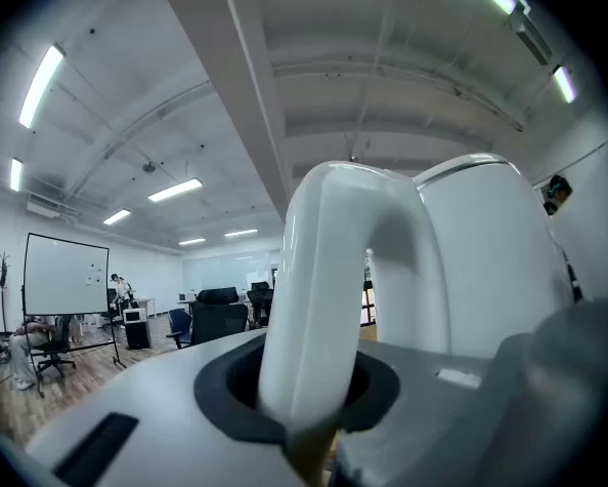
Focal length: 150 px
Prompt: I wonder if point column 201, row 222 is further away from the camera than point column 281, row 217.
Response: Yes.

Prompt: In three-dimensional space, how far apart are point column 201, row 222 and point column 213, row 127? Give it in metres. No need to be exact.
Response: 4.4

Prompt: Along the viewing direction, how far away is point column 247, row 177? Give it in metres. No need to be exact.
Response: 3.6

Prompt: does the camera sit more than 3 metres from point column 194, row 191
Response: Yes.

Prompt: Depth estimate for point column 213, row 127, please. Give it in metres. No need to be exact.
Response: 2.0

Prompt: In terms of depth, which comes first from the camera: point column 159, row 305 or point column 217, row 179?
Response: point column 217, row 179

